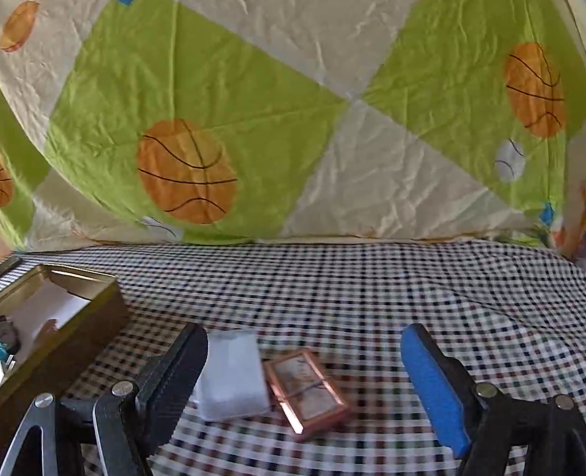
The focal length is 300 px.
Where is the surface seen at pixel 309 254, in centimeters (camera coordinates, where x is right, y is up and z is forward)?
(2.3, -2.4, 42.8)

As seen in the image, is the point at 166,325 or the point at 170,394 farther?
the point at 166,325

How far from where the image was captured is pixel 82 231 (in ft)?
1.568

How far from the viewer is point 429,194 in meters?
0.393

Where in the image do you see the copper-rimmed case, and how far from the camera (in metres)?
[306,391], 0.193 metres

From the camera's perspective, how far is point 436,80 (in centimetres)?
33.4

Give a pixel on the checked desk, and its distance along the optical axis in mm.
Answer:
(348, 301), 321 mm

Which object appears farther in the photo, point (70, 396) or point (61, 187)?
point (61, 187)

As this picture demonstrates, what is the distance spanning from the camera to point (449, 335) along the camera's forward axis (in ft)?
0.820

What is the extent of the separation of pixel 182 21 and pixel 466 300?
50.8 cm

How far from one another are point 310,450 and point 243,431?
49mm

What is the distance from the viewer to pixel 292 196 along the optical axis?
0.410 metres

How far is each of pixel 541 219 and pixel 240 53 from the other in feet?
1.722

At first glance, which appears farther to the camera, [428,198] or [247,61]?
[428,198]

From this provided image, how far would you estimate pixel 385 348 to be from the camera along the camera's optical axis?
0.248m

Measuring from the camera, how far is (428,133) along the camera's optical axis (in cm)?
36.3

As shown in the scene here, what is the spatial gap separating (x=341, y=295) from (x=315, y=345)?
89 millimetres

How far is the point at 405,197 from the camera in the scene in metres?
0.399

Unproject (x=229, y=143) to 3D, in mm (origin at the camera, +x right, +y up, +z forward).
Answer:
(-85, 127, 385)
